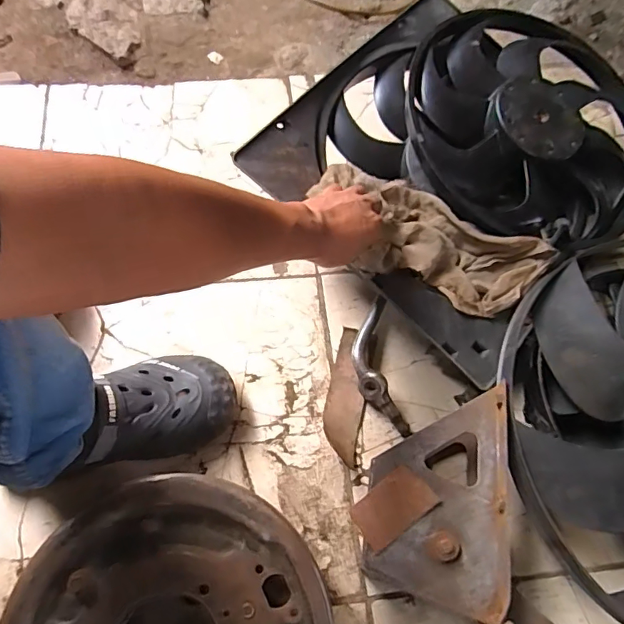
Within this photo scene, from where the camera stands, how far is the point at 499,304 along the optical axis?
0.60 metres

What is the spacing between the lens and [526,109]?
65.5cm

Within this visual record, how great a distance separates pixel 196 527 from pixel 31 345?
0.24 m

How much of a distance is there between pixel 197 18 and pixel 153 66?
4.80 inches

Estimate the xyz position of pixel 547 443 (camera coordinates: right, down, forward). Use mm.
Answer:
(241, 135, 500)

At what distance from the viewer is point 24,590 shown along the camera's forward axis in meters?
0.42

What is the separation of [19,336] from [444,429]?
16.32 inches

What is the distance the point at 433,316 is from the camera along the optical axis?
0.59 metres

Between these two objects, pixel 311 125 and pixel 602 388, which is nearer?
pixel 602 388

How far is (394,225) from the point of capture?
2.053 ft

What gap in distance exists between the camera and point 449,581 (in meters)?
0.46

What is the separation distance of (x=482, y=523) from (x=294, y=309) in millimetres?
335

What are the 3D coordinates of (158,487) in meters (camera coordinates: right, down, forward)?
(-0.153, 0.175, 0.468)

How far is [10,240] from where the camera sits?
0.20 metres

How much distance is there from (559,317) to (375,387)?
0.22m

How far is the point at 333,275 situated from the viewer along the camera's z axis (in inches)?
26.52

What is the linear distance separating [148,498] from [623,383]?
51.4 centimetres

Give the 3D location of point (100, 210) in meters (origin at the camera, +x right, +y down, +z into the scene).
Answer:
(-0.104, -0.050, 0.233)

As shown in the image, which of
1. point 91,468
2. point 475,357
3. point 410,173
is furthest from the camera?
point 410,173

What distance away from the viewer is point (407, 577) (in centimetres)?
46.6

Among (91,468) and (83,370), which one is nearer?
(83,370)

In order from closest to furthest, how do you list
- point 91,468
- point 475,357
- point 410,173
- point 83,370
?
point 83,370, point 91,468, point 475,357, point 410,173

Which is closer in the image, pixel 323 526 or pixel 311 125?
pixel 323 526
